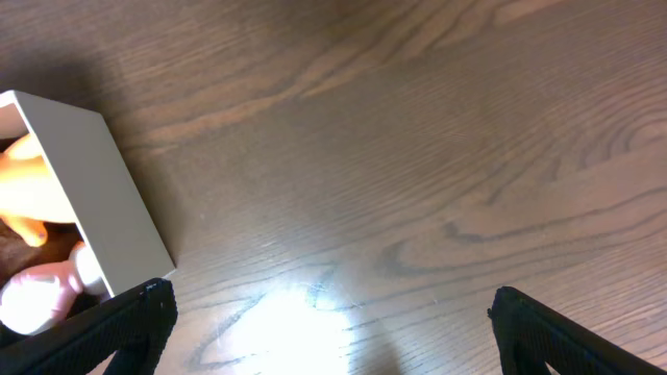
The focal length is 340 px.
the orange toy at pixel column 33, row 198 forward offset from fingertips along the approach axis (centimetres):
18.9
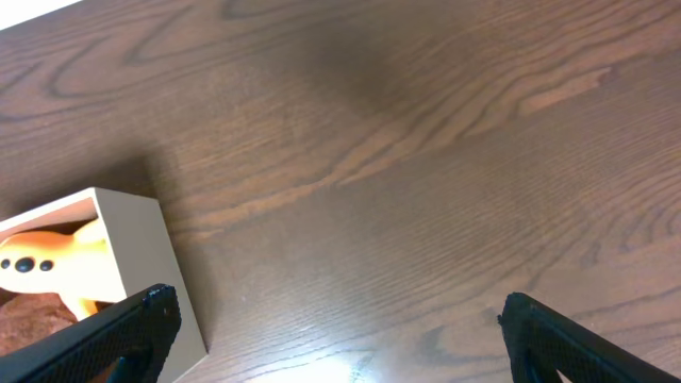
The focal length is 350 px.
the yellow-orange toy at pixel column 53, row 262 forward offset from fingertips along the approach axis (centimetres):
18.6
